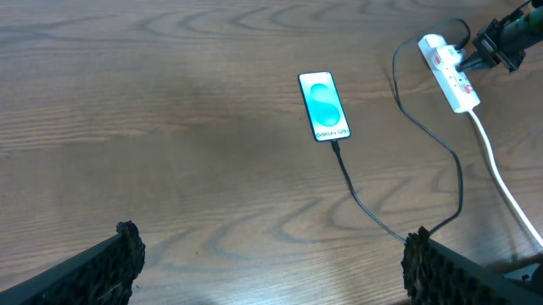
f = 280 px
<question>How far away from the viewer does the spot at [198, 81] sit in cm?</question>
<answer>54.8</answer>
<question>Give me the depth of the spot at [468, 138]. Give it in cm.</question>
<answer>60.0</answer>
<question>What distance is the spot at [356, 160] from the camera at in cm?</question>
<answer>53.9</answer>
